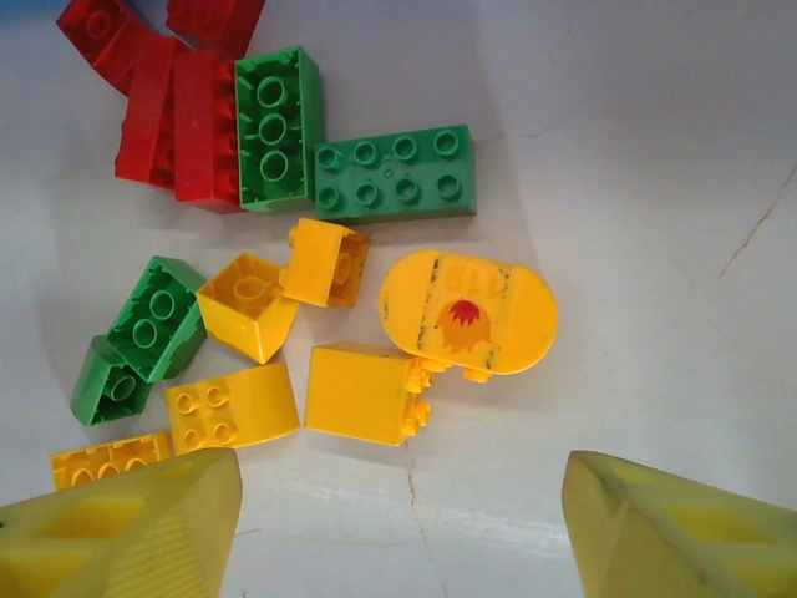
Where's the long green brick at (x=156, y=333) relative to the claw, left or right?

left

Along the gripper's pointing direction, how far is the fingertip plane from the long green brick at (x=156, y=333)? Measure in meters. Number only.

0.117

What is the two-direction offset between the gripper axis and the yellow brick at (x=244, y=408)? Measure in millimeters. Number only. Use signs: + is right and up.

[-67, -63]

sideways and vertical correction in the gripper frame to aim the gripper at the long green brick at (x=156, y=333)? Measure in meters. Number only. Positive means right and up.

[-0.109, -0.039]

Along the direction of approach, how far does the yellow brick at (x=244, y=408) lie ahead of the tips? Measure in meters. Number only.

0.096

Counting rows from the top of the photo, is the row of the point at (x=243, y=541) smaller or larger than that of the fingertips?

larger

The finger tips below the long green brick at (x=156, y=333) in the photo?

yes

